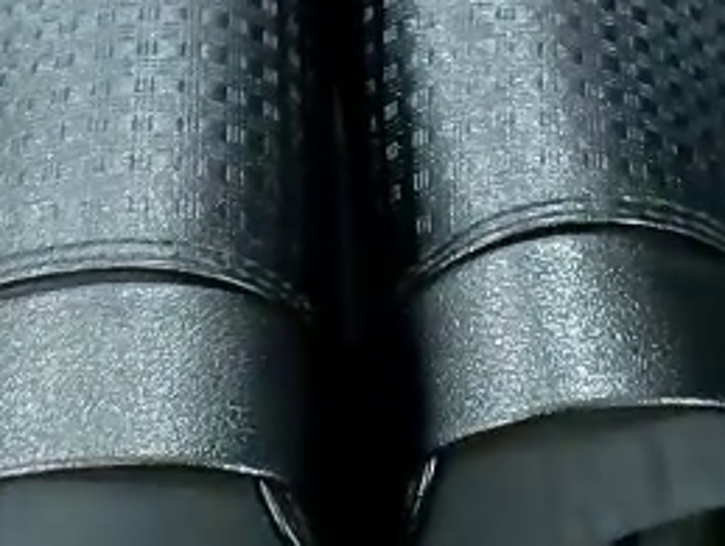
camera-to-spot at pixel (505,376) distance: 113 mm.
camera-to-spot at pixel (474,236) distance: 121 mm.
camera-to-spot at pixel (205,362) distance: 113 mm.
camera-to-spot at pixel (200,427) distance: 110 mm.
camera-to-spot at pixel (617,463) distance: 106 mm.
